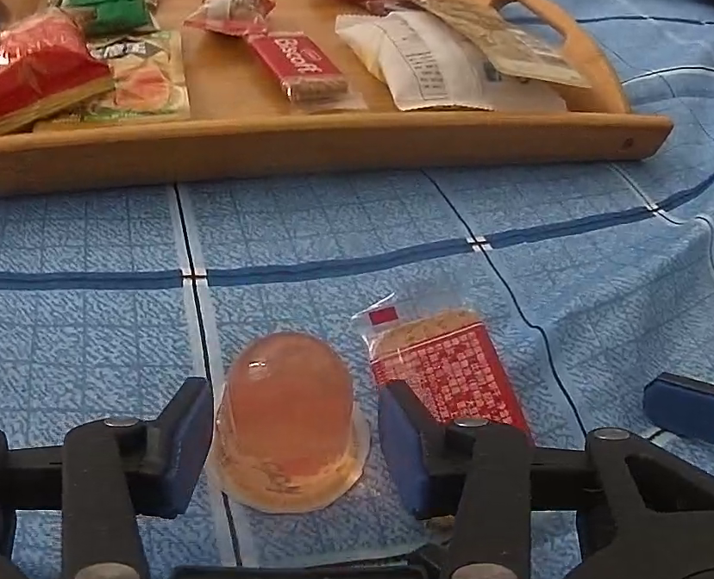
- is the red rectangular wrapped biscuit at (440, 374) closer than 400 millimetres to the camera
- yes
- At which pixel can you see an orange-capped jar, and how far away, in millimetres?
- can't see any orange-capped jar
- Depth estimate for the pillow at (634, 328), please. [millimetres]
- not in the image
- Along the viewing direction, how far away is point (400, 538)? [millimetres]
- 157 millimetres
